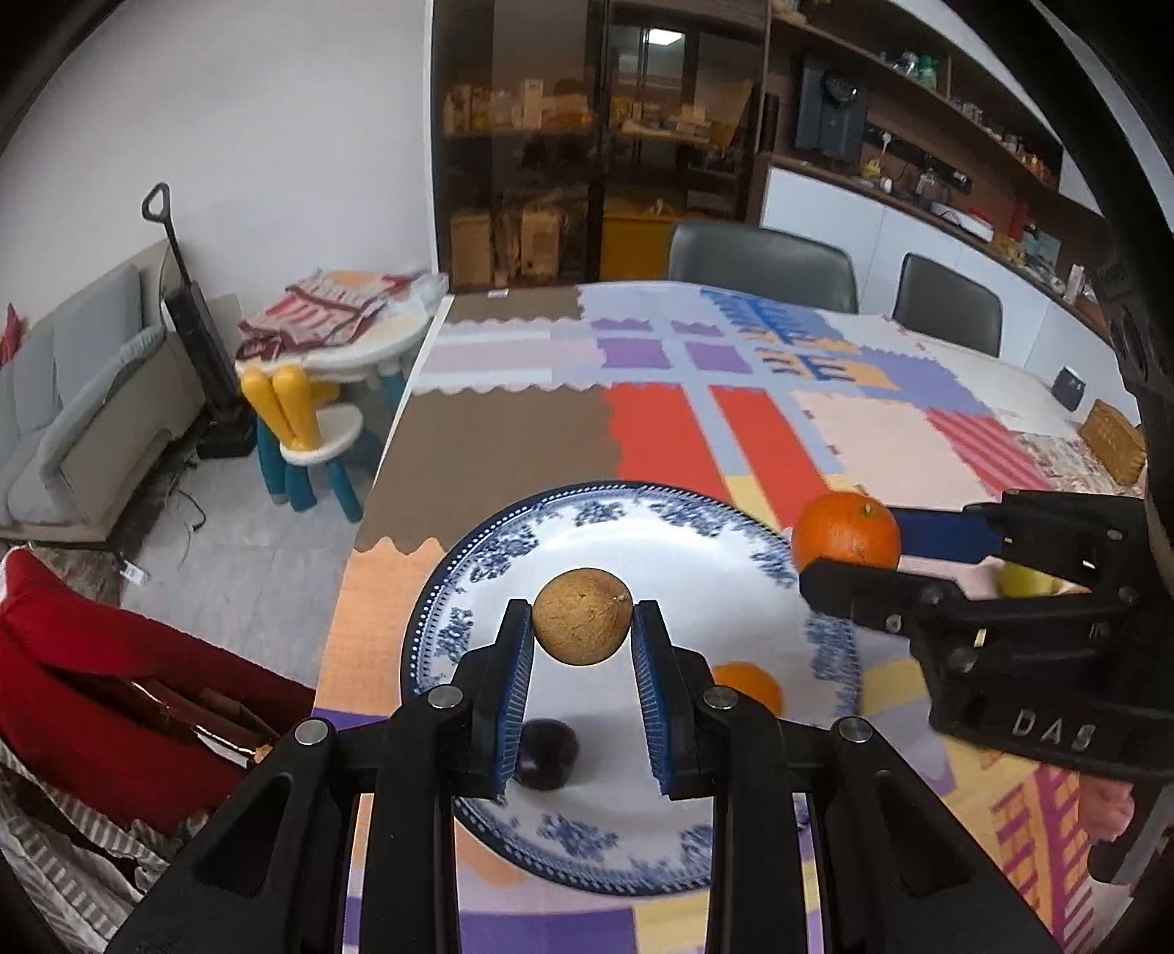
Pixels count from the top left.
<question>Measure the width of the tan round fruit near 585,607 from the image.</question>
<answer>approximately 0.024 m</answer>
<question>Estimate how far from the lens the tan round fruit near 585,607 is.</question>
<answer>approximately 0.103 m</answer>
